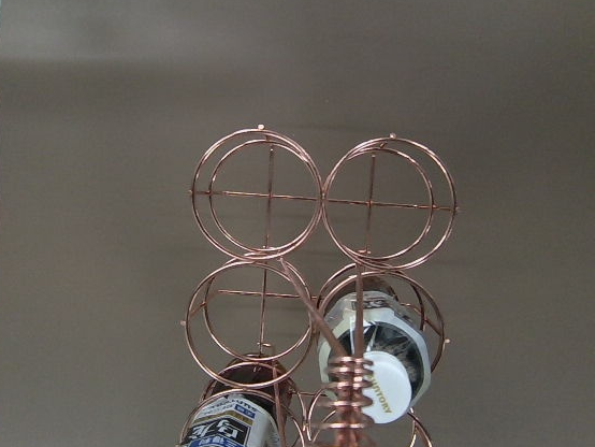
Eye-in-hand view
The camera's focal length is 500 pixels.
**Question:** Distance of the spot at pixel (474, 301) from the lens?
**Answer:** 20.4 inches

**Question:** Please tell me the depth of the spot at pixel (209, 287) as seen from the camera.
**Answer:** 20.5 inches

**Question:** At what distance from the camera does the spot at pixel (30, 336) appear?
**Answer:** 20.6 inches

**Question:** Guess how far the spot at pixel (401, 80) is from the lens.
**Answer:** 20.2 inches

**Question:** What is the distance between the camera and the spot at pixel (176, 329)?
**Answer:** 20.6 inches

**Question:** Guess how far the spot at pixel (136, 422) is from the lens.
**Answer:** 20.7 inches

**Question:** Please tell me the depth of the spot at pixel (472, 428) as seen from the camera.
**Answer:** 20.6 inches

**Question:** What's the length of the vector from the spot at pixel (472, 428) to the spot at pixel (136, 422)?
**Answer:** 14.0 inches

